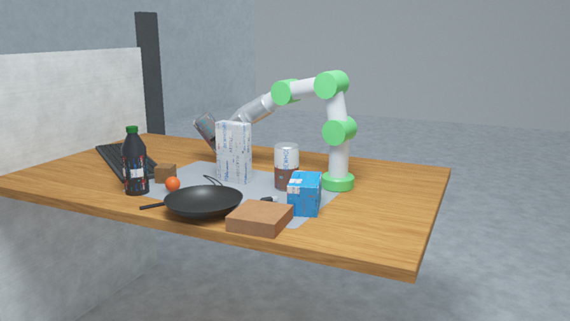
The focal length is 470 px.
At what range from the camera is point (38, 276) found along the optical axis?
1532 mm

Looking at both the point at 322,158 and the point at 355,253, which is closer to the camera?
the point at 355,253

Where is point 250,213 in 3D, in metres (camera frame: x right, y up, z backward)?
(-0.075, -0.115, -1.011)

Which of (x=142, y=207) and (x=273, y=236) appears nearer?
(x=273, y=236)

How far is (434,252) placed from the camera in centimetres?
222.0

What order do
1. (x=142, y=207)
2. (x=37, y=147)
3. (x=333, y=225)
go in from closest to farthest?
(x=333, y=225) → (x=142, y=207) → (x=37, y=147)

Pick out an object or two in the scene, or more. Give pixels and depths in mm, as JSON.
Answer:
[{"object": "box", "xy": [305, 193], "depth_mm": 1063}, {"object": "block", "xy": [164, 172], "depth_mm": 1293}, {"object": "bottle", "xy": [135, 164], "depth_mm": 1186}]

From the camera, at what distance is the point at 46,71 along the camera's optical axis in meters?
1.471

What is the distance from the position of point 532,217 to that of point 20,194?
252.9 cm

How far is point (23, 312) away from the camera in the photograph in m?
1.495

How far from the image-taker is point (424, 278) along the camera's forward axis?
6.544 feet

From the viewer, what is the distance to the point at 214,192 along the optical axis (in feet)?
3.859

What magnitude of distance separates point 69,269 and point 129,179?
2.194ft

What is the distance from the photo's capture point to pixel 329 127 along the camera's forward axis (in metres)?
1.209

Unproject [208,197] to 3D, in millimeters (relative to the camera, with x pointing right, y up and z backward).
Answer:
(-190, -92, -1168)

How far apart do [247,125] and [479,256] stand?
1470 millimetres

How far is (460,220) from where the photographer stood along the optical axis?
2596mm

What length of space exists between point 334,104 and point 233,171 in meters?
0.340
